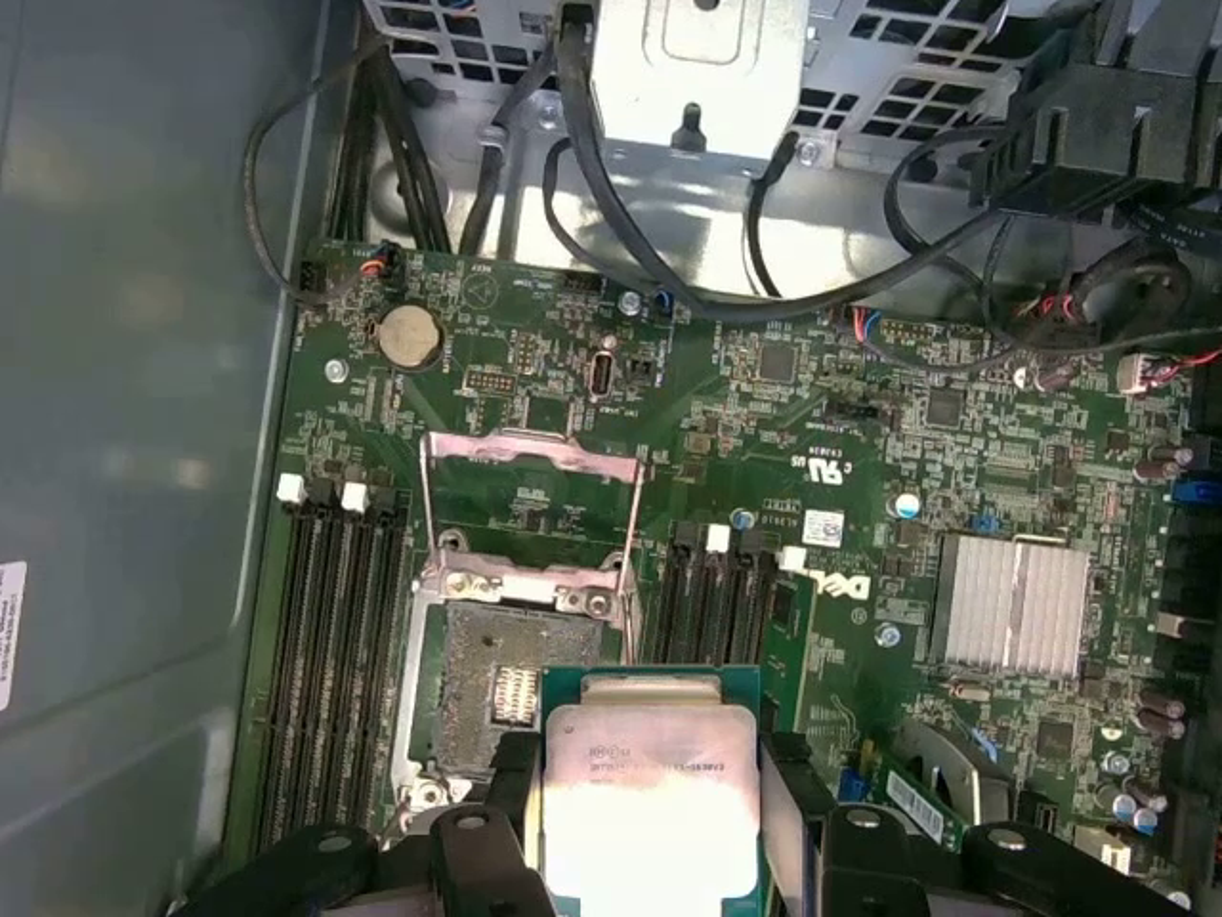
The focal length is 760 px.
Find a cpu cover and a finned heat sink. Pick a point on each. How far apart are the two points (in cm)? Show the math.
Cpu cover: pixel (539, 451), depth ≈ 25.1 cm
Finned heat sink: pixel (1011, 600), depth ≈ 24.4 cm
Difference across the image ≈ 16.1 cm
Depth difference = 25.1 − 24.4 = 0.7 cm
Distance = √(difference across the image² + depth difference²) = √(16.1² + 0.7²) = 16.1 cm
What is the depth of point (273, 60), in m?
0.219
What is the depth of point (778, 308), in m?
0.246
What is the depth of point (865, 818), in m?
0.110
